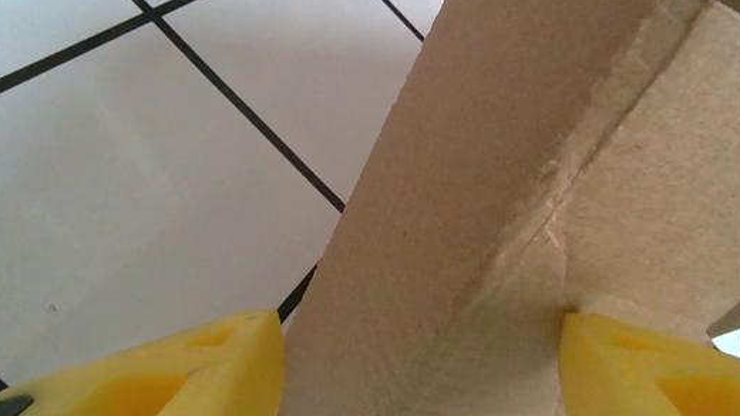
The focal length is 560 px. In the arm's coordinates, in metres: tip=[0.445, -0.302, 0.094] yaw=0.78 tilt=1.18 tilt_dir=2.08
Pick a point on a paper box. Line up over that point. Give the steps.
Paper box: pixel (530, 146)
Spot straight below the gripper: (421, 339)
Offset right in the image ≈ -0.005 m (measured parallel to the ground, though from here the point appears right of the landing spot)
Offset up in the image ≈ 0.016 m
Image right, in the arm's axes = (cos(yaw), sin(yaw)) = (cos(0.78), sin(0.78)) = (0.711, 0.703)
Image up, in the arm's axes = (-sin(yaw), cos(yaw)) = (-0.703, 0.711)
Move = offset right · image right + offset up · image up = -0.005 · (0.711, 0.703) + 0.016 · (-0.703, 0.711) = (-0.015, 0.008) m
Target = tip + move = (0.445, -0.302) + (-0.015, 0.008) = (0.430, -0.294) m
Distance to move = √((-0.015)² + 0.008²) = 0.017 m
Already lined up (within 0.02 m)? 0.017 < 0.02, so yes
